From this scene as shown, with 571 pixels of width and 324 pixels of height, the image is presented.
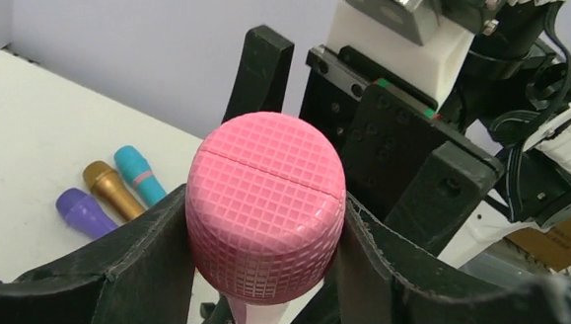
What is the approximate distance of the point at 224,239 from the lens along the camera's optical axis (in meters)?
0.10

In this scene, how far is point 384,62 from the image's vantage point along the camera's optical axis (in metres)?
0.18

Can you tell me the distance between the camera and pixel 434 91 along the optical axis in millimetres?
176

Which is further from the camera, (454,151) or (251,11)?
(251,11)

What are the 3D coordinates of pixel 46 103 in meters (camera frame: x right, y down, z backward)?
(-0.422, -0.104, -0.743)

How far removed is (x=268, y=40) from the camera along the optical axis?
7.24 inches

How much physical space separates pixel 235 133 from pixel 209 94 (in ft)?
2.47

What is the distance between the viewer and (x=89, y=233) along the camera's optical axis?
600 mm

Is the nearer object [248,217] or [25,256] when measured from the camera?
[248,217]

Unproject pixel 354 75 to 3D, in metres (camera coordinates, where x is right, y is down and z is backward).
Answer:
(0.031, -0.039, -0.189)

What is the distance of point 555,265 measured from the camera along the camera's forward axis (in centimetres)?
109.5

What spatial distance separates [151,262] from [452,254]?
0.59 metres

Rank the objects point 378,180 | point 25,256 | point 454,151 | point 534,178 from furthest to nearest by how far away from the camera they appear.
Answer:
point 25,256 → point 534,178 → point 378,180 → point 454,151

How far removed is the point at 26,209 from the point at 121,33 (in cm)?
36.3

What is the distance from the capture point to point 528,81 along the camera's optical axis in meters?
0.25

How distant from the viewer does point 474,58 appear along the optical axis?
21.3 cm

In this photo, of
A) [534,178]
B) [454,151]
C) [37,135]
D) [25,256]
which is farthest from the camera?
[37,135]

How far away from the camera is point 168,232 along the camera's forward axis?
10.3 centimetres

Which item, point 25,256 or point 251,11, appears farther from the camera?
point 251,11

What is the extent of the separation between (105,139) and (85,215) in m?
0.19

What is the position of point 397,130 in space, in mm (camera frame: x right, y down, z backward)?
(46, -13, -176)

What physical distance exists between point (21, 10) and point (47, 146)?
29.4 cm

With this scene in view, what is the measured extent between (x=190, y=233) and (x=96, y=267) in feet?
0.13
